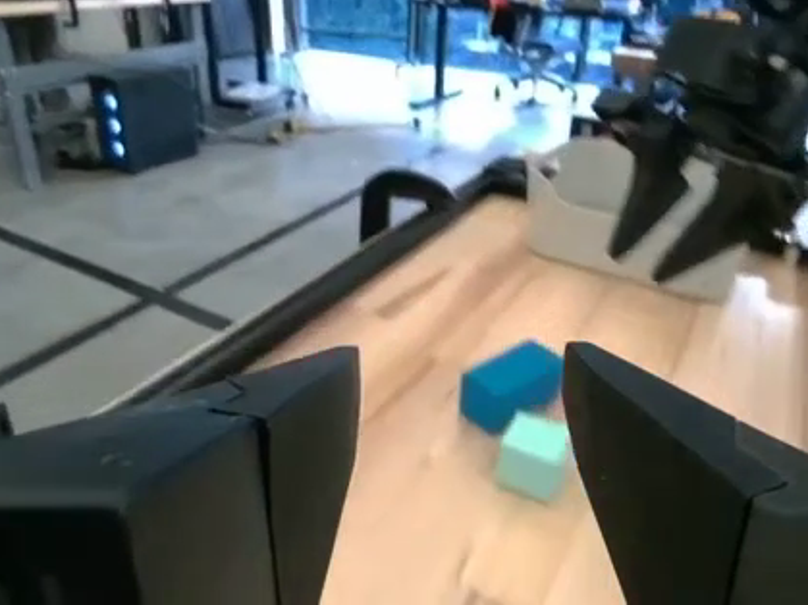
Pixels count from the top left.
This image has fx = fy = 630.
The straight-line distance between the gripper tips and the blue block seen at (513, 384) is 270 millimetres.
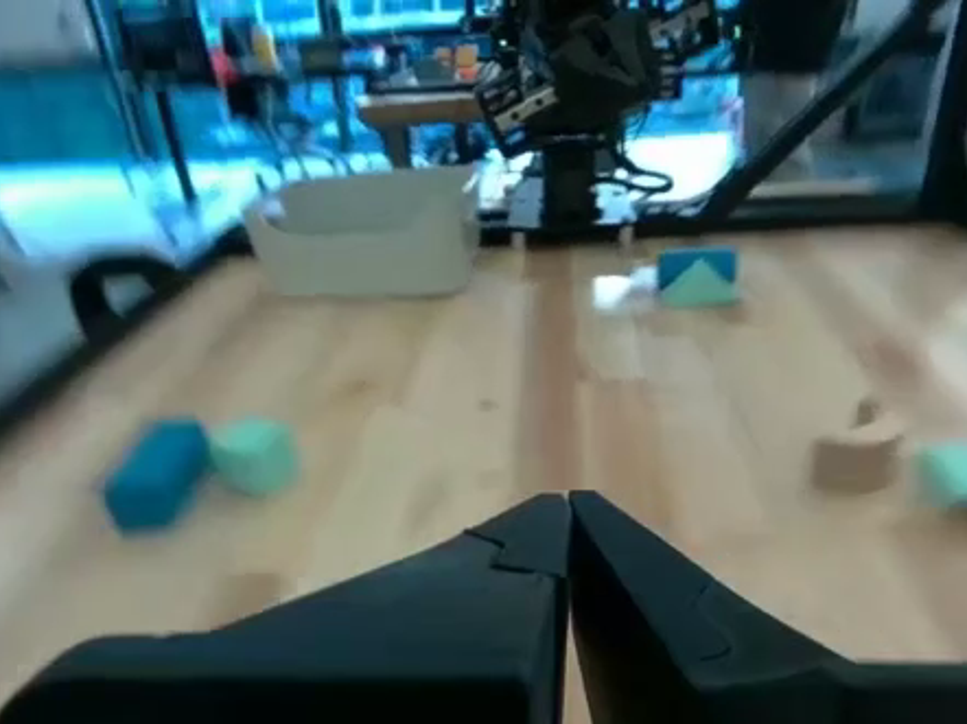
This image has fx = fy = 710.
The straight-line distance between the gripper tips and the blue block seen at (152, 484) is 298 millimetres.
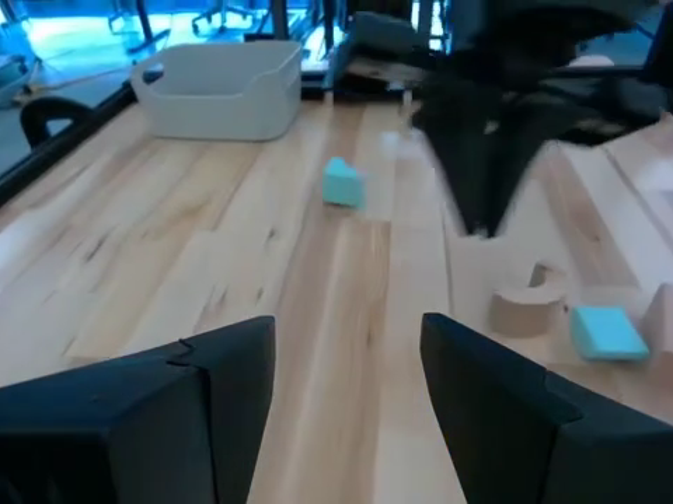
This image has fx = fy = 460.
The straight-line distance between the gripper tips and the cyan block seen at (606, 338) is 235 millimetres.
